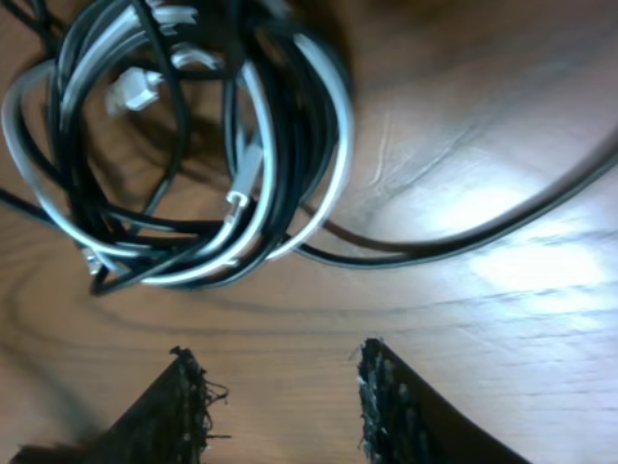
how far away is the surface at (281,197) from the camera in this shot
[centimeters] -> 13.4 centimeters
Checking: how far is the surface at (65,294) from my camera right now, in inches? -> 10.7 inches
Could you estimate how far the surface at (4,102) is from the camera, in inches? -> 7.4 inches
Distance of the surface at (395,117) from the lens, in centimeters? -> 14.0 centimeters
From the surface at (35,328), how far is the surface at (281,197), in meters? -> 0.289 meters
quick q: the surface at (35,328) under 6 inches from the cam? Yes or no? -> No
